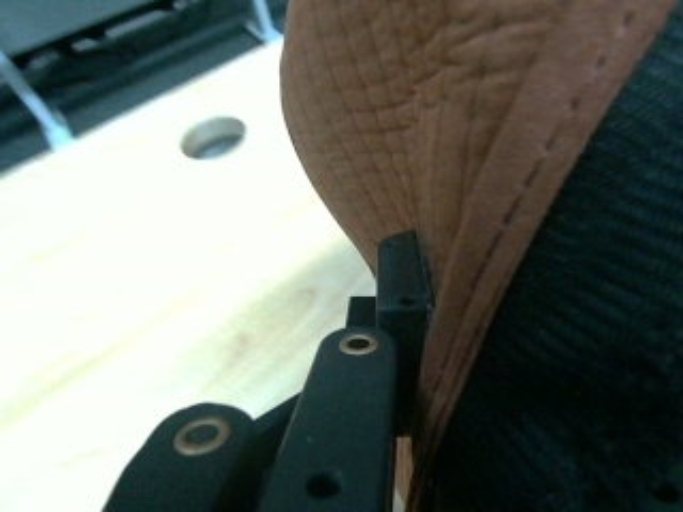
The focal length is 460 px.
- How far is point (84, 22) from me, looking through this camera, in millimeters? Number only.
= 1415
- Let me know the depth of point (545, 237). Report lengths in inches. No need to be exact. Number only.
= 2
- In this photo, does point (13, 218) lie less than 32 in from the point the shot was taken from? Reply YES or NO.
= YES.
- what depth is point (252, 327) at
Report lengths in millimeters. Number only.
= 253
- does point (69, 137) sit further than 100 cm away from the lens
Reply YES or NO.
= YES.
